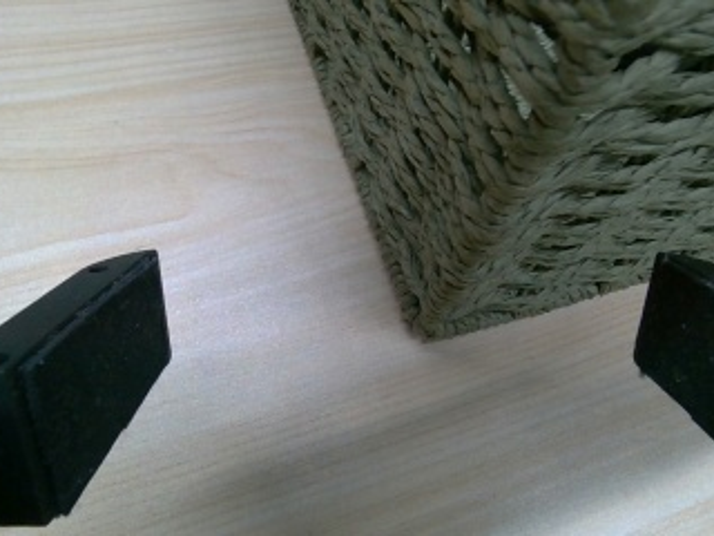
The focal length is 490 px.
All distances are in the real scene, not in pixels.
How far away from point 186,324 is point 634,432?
13.1cm

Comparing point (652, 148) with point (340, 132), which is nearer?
point (652, 148)

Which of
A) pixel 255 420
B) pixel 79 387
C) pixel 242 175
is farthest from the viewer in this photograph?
pixel 242 175

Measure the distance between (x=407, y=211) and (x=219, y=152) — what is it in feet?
0.25

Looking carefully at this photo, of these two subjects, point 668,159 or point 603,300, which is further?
point 603,300

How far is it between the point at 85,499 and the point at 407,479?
79mm

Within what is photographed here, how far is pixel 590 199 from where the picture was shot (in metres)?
0.09

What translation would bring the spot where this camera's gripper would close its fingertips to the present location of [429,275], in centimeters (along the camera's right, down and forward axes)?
(0.5, 0.0, 0.7)

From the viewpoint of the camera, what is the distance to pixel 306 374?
135 mm

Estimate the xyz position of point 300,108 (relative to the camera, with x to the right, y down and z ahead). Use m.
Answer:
(-0.021, -0.059, 0.180)

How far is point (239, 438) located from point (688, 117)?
4.69 inches

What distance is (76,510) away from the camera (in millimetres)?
116

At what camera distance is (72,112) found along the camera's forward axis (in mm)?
169

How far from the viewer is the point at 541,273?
12.1 cm

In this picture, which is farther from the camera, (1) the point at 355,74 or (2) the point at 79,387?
(1) the point at 355,74

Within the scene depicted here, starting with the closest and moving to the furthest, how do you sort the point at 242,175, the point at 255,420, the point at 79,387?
the point at 79,387 < the point at 255,420 < the point at 242,175

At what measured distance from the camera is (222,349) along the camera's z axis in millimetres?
136

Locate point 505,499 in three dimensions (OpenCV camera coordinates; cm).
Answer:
(3.9, 6.0, 12.5)

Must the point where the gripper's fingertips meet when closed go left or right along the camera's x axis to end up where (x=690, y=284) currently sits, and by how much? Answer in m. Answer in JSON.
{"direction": "right", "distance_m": 0.042}

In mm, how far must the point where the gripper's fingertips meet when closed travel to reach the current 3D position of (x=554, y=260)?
36

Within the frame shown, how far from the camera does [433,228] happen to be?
0.11 metres

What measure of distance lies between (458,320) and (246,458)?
0.07 m

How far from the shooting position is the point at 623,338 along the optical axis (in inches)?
5.85

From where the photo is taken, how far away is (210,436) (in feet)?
0.41

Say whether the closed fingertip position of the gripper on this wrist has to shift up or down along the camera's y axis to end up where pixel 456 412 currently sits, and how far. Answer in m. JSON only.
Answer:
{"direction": "down", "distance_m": 0.038}

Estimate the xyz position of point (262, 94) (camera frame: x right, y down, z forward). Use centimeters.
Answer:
(-3.5, -6.4, 18.1)

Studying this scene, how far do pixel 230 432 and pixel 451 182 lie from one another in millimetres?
84
